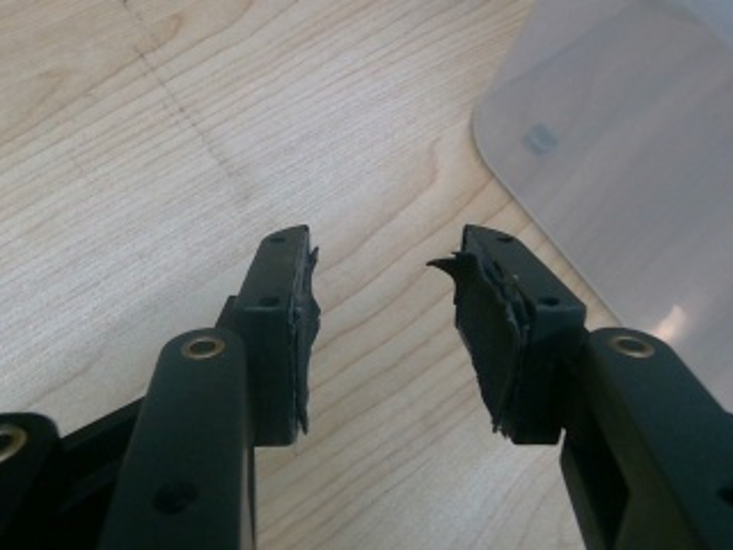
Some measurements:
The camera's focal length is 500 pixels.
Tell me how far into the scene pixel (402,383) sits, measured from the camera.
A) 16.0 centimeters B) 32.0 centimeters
A)
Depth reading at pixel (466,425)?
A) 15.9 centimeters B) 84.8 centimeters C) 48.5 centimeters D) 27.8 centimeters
A)
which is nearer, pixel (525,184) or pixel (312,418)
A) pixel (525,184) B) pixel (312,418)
B)
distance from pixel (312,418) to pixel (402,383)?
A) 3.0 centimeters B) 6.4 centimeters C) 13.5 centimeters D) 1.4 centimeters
A)
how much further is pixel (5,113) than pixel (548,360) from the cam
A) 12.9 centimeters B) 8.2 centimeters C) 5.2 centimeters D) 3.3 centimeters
B)
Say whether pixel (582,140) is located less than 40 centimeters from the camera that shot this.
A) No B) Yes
B)
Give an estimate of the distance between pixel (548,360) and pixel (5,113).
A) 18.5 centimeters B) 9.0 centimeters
A)
